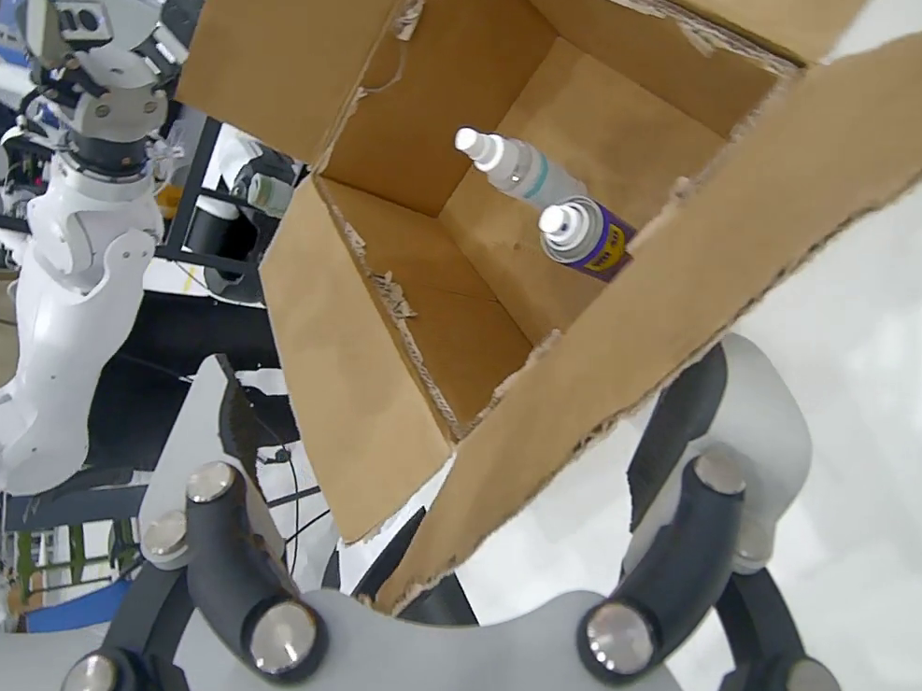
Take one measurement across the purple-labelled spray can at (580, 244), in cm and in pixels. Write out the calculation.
True span ≈ 4.5 cm
Edges: (571, 268), (598, 203)
Span in pixels = √((598 - 571)² + (268 - 203)²) = 70 px
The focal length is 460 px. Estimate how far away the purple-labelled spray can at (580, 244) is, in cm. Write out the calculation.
Distance from the camera = focal length · true span / span in pixels = 460 · 4.5 / 70 = 29.6 cm
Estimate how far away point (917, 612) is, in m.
0.225
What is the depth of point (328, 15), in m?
0.349
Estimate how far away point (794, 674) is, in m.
0.060
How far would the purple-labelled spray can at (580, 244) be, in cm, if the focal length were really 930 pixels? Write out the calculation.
Distance from the camera = focal length · true span / span in pixels = 930 · 4.5 / 70 = 59.8 cm
